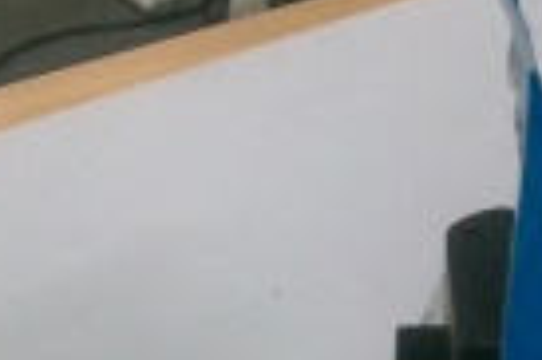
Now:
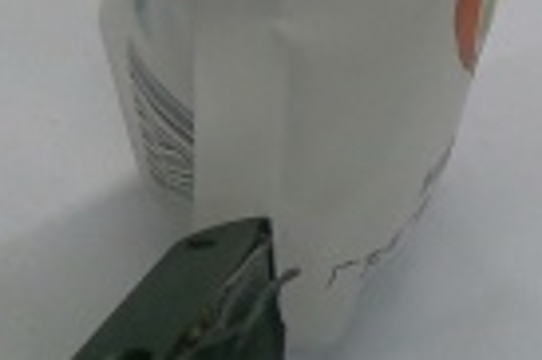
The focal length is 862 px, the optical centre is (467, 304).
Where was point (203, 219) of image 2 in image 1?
out of view
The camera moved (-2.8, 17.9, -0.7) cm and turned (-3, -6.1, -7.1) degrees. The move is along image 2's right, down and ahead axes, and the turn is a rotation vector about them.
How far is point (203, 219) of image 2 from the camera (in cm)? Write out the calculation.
Match in image 1: out of view, so can't triangulate
Depth by eye ≈ 10.3 cm
